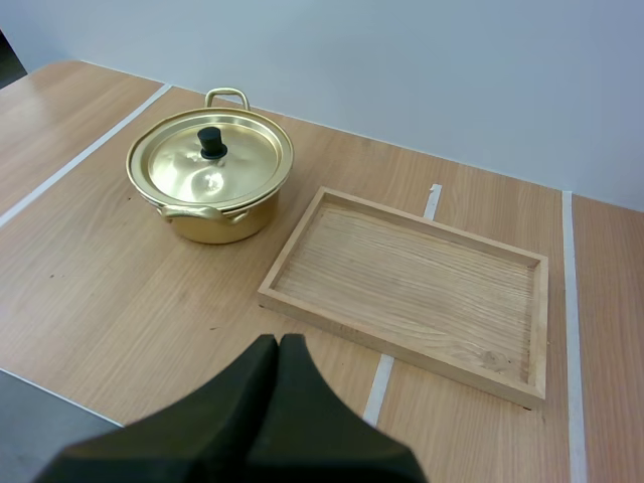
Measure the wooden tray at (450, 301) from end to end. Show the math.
Physical size ≈ 25.8 cm
Opposite edges: (289, 240), (546, 335)
Apparent size = √((546 - 289)² + (335 - 240)²) = 274 px
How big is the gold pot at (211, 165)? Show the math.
Physical size ≈ 16.7 cm
Opposite edges: (169, 117), (268, 221)
Apparent size = √((268 - 169)² + (221 - 117)²) = 144 px
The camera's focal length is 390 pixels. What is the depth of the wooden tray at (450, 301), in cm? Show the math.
Distance from the camera = focal length × physical size / apparent size = 390 × 25.8 / 274 = 36.7 cm
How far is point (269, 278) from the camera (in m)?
0.374
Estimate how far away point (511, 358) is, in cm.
35.1
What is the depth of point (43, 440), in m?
0.299
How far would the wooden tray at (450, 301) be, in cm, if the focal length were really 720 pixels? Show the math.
Distance from the camera = focal length × physical size / apparent size = 720 × 25.8 / 274 = 67.8 cm
